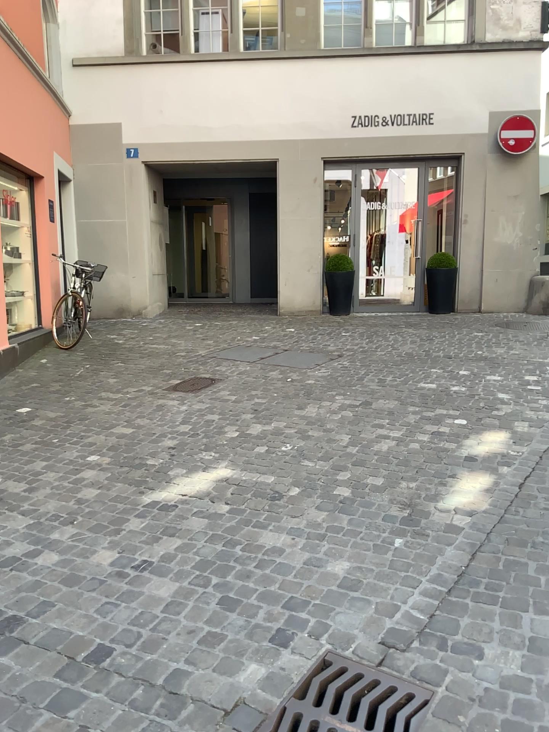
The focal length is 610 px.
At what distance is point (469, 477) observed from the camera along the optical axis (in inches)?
132

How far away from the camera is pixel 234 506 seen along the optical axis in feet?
10.2

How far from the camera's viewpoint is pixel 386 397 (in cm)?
486

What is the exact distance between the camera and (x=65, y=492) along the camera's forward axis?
3342mm

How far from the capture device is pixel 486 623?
7.00 ft

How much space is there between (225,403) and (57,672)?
3.02m

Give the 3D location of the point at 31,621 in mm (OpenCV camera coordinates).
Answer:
(-889, 933, 2241)

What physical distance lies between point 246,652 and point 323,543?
30.0 inches

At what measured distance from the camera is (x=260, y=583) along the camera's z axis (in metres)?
2.43

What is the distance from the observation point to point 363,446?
12.8 ft

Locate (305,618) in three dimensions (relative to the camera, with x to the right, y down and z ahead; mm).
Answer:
(114, 910, 2207)

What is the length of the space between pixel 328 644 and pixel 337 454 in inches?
68.3

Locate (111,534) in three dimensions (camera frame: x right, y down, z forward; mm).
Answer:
(-758, 787, 2846)

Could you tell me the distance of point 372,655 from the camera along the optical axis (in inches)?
79.2

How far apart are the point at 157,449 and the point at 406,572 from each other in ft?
6.53

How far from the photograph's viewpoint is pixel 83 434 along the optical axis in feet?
14.0

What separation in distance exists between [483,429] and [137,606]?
2.70 meters

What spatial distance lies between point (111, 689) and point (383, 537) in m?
1.32
